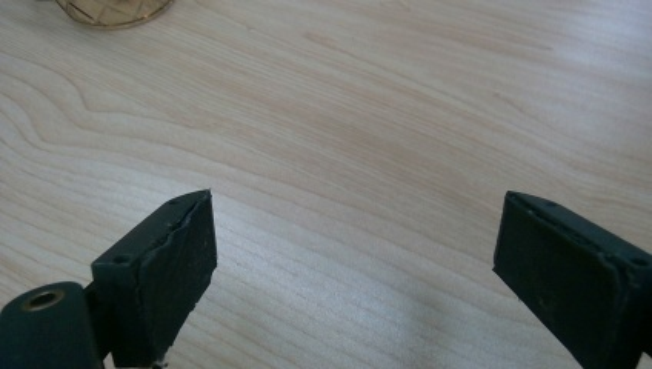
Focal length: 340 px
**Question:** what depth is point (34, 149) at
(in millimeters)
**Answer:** 157 mm

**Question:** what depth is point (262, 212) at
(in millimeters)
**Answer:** 143 mm

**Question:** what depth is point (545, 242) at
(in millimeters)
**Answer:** 75 mm

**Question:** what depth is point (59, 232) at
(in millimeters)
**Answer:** 135 mm

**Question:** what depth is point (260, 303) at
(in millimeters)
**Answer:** 123 mm

